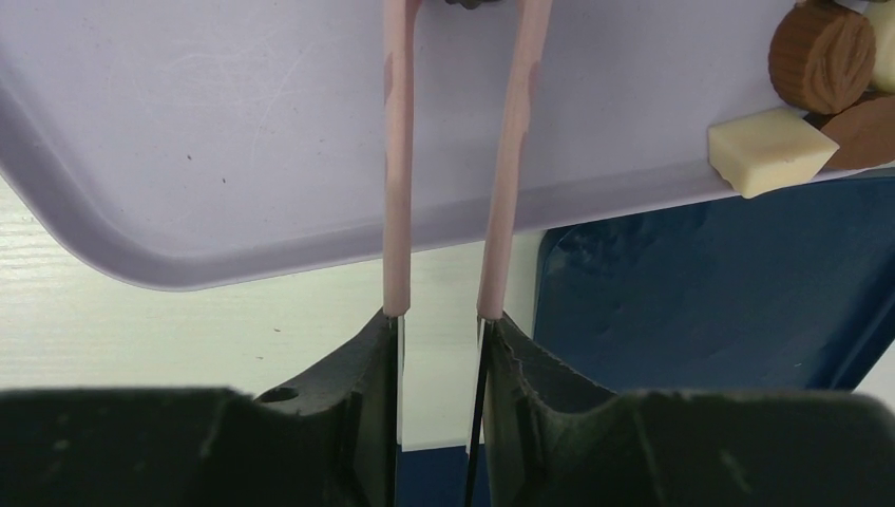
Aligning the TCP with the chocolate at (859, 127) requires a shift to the right.
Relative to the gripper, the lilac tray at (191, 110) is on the left.
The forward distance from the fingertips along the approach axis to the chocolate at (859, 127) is 43 mm.
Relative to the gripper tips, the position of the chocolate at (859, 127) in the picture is higher.
